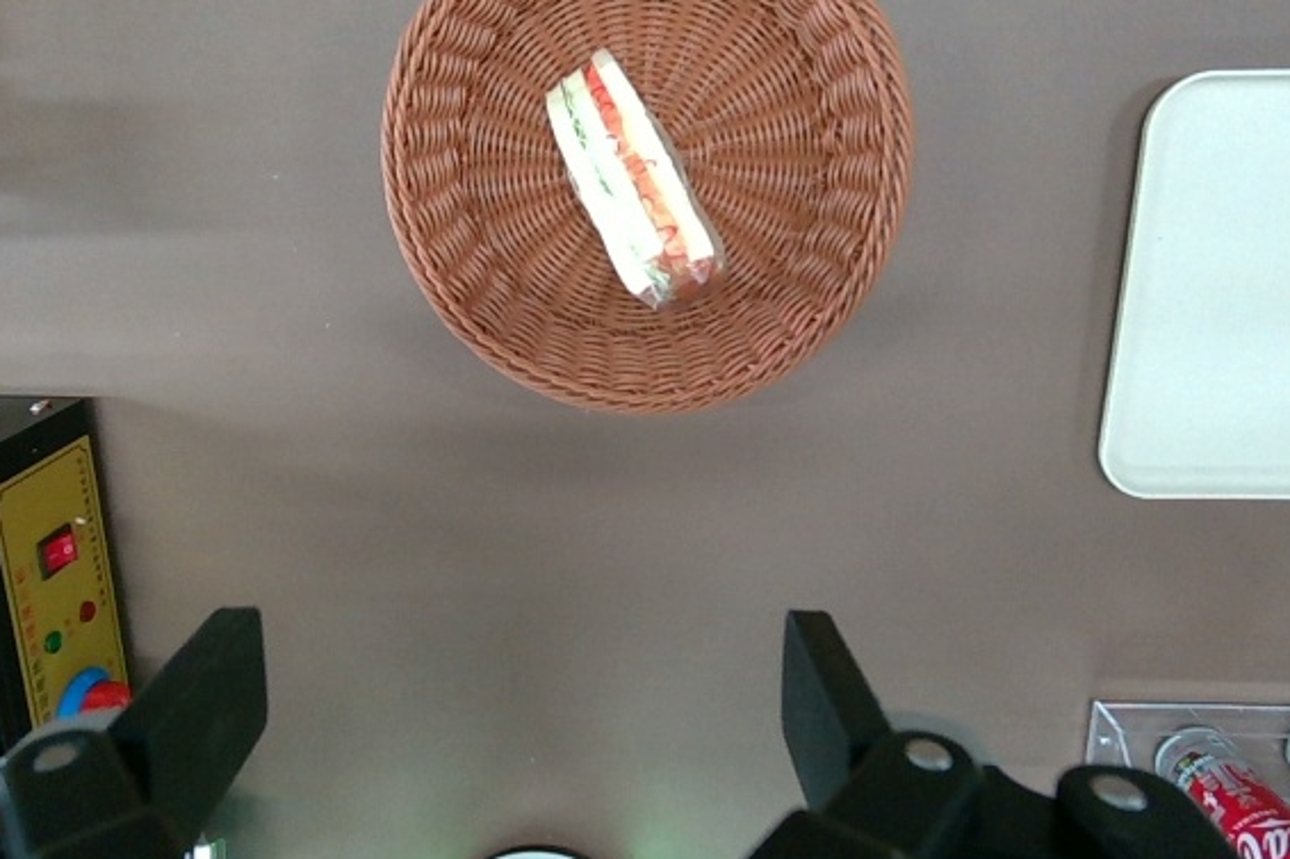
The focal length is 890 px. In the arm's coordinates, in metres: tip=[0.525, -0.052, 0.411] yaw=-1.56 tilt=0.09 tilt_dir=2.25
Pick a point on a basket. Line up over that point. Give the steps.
Basket: at (750, 37)
Where the gripper would land: (617, 284)
Gap right in the image ≈ 0.078 m
Gap up in the image ≈ 0.144 m
Image right, in the arm's axes = (cos(yaw), sin(yaw)) = (cos(-1.56), sin(-1.56)) = (0.011, -1.000)
Image up, in the arm's axes = (-sin(yaw), cos(yaw)) = (1.000, 0.011)
Move = gap right × image right + gap up × image up = 0.078 × (0.011, -1.000) + 0.144 × (1.000, 0.011) = (0.145, -0.076) m
Target = tip + move = (0.525, -0.052) + (0.145, -0.076) = (0.670, -0.128) m
Length of the move = √(0.145² + (-0.076)²) = 0.164 m
Lined up before moving (within 0.02 m)? 0.164 ≥ 0.02, so no
